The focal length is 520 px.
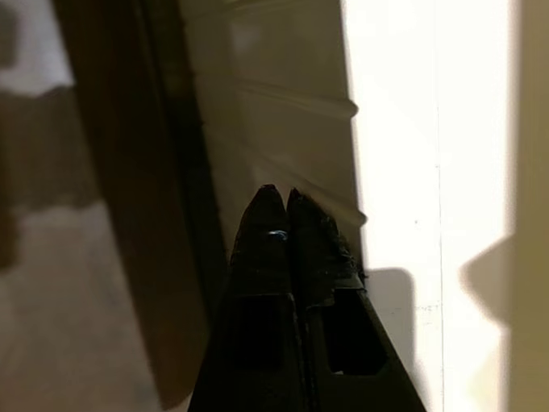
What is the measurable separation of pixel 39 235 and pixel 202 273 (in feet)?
0.554

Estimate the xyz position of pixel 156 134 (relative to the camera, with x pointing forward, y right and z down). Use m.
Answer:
(0.493, -0.113, -0.068)

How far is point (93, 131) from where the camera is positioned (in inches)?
18.52

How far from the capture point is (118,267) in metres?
0.511

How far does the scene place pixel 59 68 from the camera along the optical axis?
0.447 m

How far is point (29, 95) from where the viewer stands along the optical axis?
17.42 inches

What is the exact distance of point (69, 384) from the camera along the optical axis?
0.519 m

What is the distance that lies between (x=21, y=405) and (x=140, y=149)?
291 millimetres

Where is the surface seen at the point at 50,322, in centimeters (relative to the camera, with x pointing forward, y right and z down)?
(49.5, -22.3, 11.5)

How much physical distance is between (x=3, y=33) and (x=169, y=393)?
15.69 inches

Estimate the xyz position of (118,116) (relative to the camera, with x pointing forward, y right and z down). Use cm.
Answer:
(47.6, -14.5, -8.3)

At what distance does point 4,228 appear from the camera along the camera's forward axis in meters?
0.459

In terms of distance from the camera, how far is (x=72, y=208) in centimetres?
47.9

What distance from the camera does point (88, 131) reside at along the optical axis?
46.9cm

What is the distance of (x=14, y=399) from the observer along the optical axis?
50.0 centimetres
